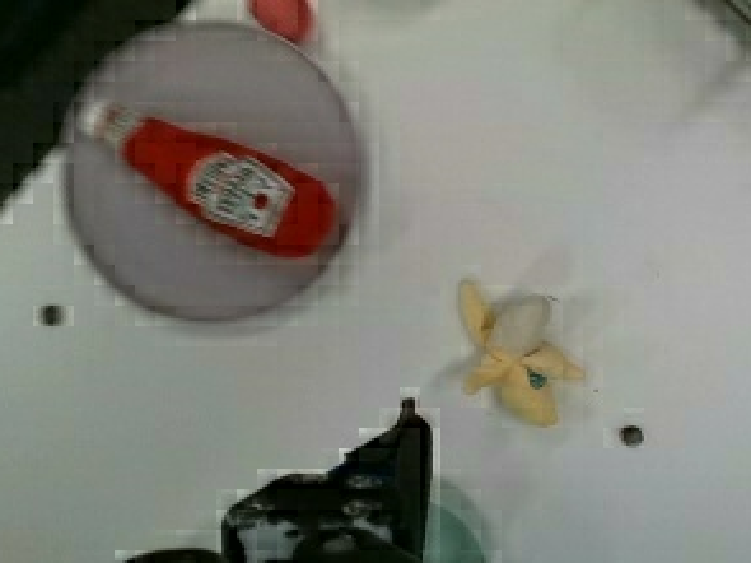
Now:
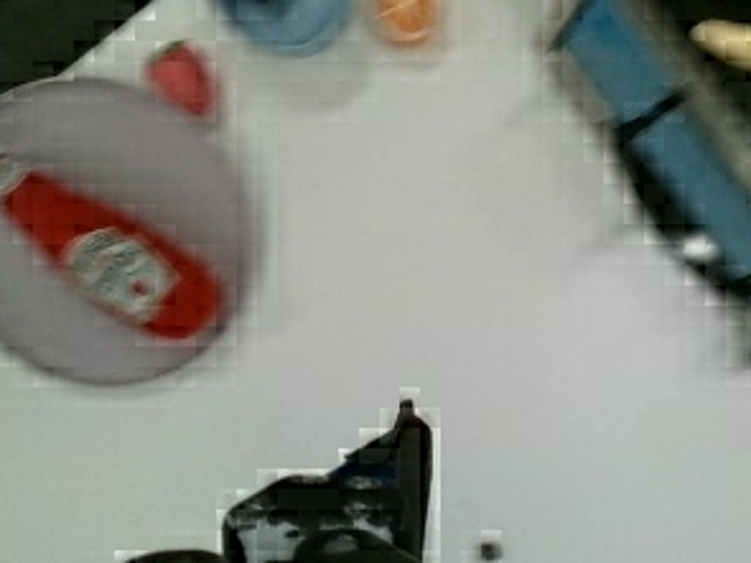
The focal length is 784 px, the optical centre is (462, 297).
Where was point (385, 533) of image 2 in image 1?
on the gripper
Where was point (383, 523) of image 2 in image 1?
on the gripper
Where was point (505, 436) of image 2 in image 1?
hidden
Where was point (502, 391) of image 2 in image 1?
hidden
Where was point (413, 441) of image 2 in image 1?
on the gripper
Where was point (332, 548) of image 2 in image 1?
on the gripper
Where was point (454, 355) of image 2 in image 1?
hidden
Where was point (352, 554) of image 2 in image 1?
on the gripper
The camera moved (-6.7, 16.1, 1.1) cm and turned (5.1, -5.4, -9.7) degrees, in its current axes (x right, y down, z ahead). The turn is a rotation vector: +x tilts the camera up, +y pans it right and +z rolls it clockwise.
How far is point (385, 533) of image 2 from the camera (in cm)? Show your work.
In image 1: it moves with the camera, so can't triangulate
Estimated depth ≈ 11.0 cm
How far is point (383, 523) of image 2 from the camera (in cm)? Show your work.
In image 1: it moves with the camera, so can't triangulate
Estimated depth ≈ 11.0 cm
